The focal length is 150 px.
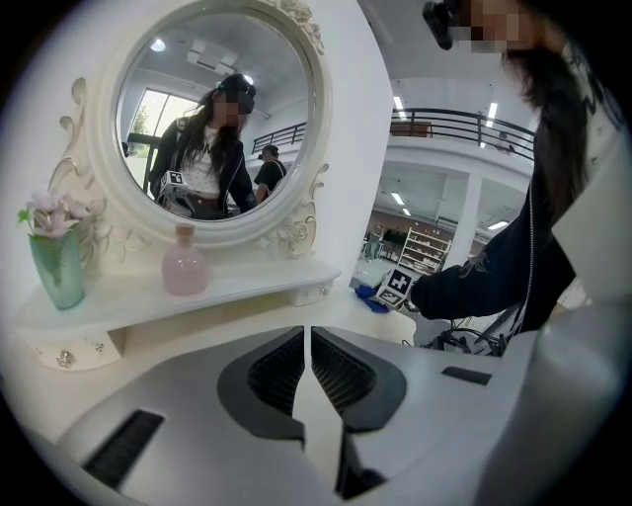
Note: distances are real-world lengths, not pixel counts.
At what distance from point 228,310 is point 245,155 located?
1.178 ft

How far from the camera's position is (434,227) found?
12.135ft

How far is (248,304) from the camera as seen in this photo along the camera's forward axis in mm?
342

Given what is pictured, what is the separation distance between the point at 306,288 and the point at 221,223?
10.09 inches

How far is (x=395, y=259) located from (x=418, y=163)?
303.3 cm

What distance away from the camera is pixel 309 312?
0.385 meters

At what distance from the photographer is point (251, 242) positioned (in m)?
0.346

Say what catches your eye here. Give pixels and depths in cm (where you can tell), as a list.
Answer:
- pink bottle (183,264): 18.4 cm
- low shelf (237,285): 26.4 cm
- cloth (373,299)

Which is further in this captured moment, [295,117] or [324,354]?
[295,117]

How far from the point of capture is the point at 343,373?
6.9 centimetres

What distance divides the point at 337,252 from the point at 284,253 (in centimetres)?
32.3

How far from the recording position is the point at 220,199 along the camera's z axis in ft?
0.923

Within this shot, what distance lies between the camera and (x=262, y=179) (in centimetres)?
34.3

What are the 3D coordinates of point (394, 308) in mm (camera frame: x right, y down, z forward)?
(235, 169, 392)

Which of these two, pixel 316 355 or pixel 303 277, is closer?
pixel 316 355

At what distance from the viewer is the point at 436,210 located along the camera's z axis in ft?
11.308

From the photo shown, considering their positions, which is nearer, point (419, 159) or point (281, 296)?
point (281, 296)

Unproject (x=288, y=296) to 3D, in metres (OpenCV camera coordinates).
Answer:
(-0.070, 0.124, 0.394)
